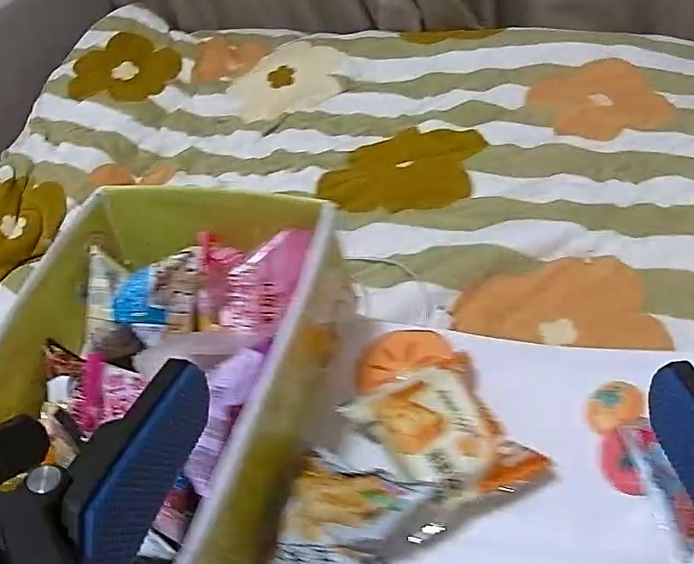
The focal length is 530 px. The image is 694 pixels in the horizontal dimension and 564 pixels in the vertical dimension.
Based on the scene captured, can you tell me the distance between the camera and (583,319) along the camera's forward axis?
60.9cm

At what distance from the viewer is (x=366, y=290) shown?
0.70 meters

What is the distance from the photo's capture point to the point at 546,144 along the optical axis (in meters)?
0.82

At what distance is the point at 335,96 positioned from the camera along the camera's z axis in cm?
107.0

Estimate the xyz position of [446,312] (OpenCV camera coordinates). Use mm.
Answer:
(126, 40, 667)

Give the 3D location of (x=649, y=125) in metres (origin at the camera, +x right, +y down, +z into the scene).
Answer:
(0.534, -0.272, 0.790)

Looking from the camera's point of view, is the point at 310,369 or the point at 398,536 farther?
the point at 310,369

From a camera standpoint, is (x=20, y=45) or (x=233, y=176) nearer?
(x=233, y=176)

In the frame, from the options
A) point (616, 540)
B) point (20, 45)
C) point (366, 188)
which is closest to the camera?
point (616, 540)

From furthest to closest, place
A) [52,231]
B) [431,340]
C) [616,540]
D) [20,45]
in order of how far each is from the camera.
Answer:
[20,45] > [52,231] > [431,340] > [616,540]

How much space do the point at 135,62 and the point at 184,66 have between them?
138 mm

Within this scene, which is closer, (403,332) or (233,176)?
(403,332)

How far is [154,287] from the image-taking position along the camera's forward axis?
429 mm

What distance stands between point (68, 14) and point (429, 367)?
1.51 meters

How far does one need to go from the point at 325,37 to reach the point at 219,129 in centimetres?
36.9

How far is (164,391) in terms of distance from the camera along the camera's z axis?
103 millimetres

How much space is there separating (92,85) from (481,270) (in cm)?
104.2

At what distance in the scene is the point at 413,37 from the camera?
3.697 feet

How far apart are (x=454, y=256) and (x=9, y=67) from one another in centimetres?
126.8

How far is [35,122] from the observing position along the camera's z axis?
3.607 ft

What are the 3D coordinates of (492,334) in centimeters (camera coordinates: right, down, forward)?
(18.0, 6.8, 63.7)

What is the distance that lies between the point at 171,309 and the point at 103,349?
7.4cm

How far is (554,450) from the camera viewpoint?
1.130 feet
